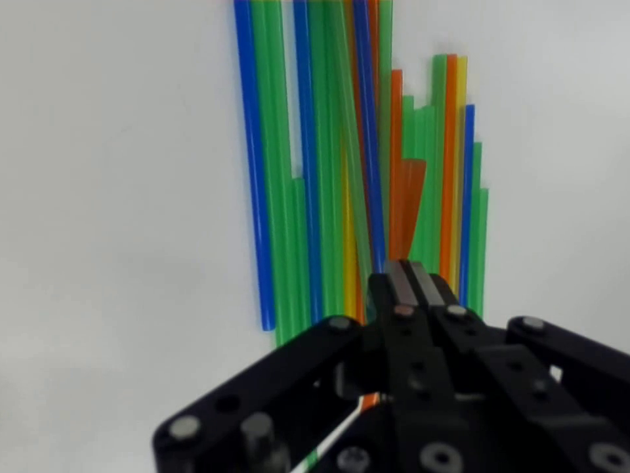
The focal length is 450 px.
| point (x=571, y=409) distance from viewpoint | 3.2 inches |
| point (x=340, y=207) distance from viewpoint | 10.7 inches |
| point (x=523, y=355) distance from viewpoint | 3.9 inches |
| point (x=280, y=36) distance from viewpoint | 9.0 inches |
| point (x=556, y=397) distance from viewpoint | 3.4 inches |
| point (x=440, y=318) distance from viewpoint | 4.9 inches |
